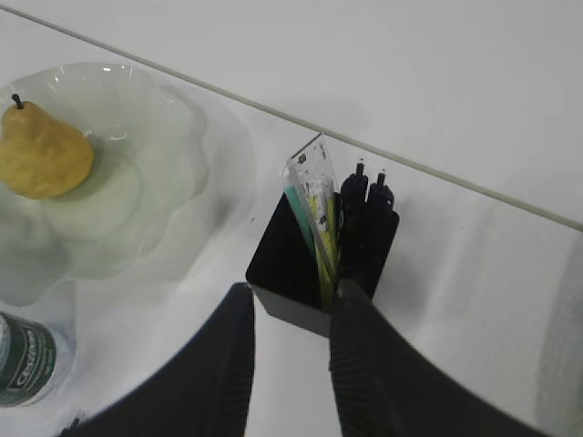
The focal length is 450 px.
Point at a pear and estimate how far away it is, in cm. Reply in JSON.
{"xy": [46, 155], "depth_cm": 37.3}
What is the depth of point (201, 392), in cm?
6.9
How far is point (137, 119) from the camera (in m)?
0.427
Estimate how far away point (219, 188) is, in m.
0.415
